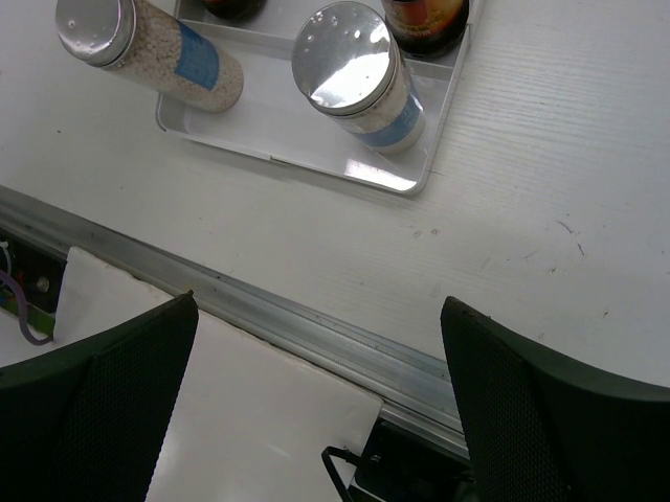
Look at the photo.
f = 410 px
Query: Point (556, 325) is how far from point (552, 15), in mm?
Result: 248
Query: Give the depth of point (552, 15) relative to the camera. Measure in mm.
Result: 320
Query: depth from camera for point (540, 168)
Measure in mm.
Result: 330
